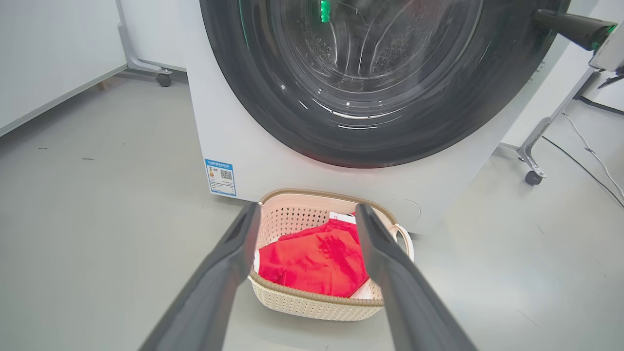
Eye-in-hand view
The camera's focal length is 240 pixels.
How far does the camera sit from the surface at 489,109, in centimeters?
34.6 centimeters or so.
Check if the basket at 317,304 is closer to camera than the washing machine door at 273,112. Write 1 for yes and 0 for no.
1
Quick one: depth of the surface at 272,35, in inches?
It's about 14.4 inches away.
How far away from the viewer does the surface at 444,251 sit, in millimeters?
Depth: 627 millimeters.
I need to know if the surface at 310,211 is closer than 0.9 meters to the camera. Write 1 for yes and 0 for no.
1
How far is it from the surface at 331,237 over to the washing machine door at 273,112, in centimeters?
It comes to 25.2 centimeters.
